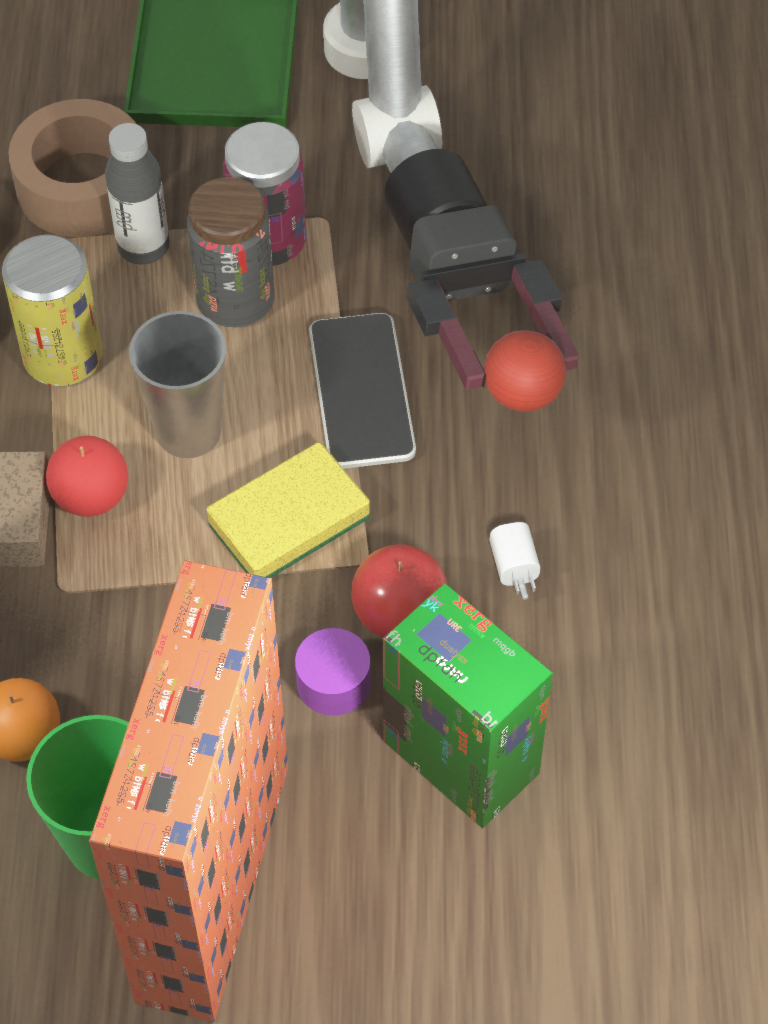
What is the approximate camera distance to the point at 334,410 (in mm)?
1791

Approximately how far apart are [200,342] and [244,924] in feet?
1.503

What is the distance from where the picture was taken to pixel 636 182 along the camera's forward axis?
193.2 cm

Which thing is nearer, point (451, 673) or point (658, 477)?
point (451, 673)

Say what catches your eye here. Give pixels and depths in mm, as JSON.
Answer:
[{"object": "can", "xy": [53, 309], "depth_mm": 1723}]

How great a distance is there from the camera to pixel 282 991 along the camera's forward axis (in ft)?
5.061

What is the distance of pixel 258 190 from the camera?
1.765 metres

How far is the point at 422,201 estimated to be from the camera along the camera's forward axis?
1.782m

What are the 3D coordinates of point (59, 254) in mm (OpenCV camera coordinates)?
(-254, -201, 1732)

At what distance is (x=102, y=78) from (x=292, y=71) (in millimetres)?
171

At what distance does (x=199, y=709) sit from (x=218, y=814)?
3.00 inches

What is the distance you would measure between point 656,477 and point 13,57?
71.8 centimetres

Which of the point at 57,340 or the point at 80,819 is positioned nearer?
the point at 80,819

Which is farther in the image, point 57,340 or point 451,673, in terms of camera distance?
point 57,340

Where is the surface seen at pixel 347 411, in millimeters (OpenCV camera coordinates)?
(-29, -81, 1790)

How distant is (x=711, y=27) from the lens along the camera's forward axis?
2.031 m

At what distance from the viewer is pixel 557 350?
1688 millimetres

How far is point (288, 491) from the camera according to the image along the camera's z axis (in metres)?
1.729
